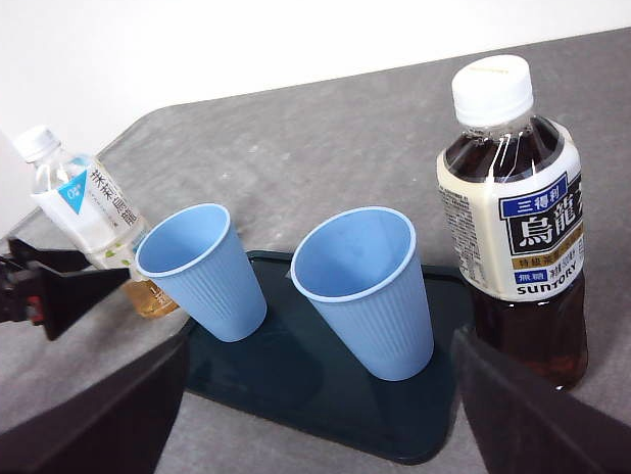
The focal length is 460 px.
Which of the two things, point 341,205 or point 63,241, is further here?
point 63,241

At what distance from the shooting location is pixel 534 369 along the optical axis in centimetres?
27.0

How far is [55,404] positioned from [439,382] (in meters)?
0.36

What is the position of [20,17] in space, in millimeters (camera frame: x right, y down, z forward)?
(-593, -442, 930)

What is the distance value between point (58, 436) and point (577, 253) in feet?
0.73

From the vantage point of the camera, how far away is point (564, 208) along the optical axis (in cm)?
19.9

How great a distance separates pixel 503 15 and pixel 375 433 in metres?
0.55

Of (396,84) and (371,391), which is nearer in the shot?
(371,391)

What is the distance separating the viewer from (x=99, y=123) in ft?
3.54

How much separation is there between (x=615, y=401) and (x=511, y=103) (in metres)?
0.20

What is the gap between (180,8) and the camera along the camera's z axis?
78.7 cm

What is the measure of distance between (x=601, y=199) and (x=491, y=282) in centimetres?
22.2

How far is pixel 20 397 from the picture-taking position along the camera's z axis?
1.545 feet

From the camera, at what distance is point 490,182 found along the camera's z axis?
0.19 metres

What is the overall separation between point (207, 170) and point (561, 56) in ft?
1.63

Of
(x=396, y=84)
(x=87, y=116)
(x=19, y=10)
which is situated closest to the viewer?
(x=396, y=84)

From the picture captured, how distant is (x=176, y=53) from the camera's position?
86.2 cm

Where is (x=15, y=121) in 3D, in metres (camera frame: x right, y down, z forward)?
(-0.723, -0.280, 1.123)

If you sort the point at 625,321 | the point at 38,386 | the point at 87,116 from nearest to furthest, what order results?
the point at 625,321 → the point at 38,386 → the point at 87,116

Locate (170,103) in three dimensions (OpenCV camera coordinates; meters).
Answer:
(-0.302, -0.277, 0.964)

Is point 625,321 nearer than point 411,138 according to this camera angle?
Yes

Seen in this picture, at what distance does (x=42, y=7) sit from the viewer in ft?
2.93

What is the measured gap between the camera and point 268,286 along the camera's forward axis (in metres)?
0.45
